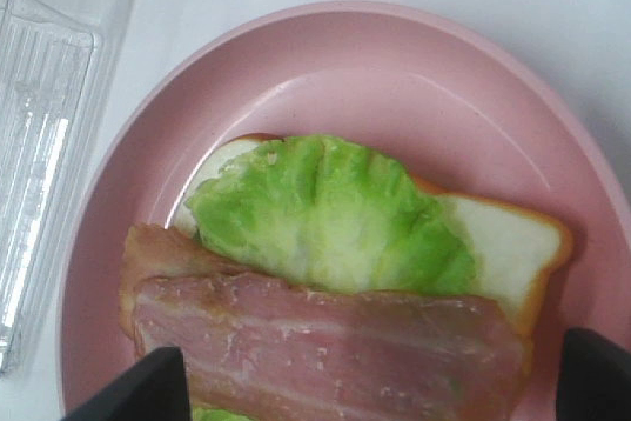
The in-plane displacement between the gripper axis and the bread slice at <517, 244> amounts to 4.2 cm right and 1.3 cm up.
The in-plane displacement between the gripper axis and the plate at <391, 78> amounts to 1.1 cm right and 5.0 cm up.
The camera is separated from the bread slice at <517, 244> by 15.5 cm.
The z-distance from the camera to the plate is 18.7 cm.
